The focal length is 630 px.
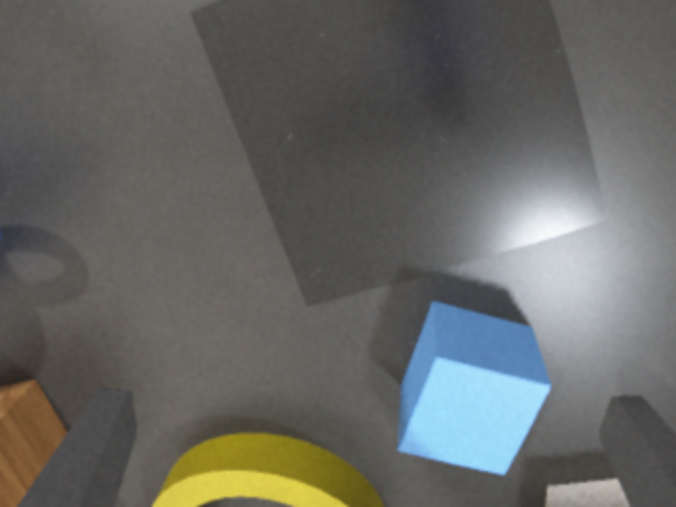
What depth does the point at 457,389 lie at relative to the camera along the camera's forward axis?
0.619 ft

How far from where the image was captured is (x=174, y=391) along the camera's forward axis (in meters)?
0.249

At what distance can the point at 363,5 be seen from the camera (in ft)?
0.598

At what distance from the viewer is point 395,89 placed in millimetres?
191

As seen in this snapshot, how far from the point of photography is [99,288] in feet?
0.768

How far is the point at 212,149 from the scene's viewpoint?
0.682 ft

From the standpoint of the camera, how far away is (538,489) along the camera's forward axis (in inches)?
9.82
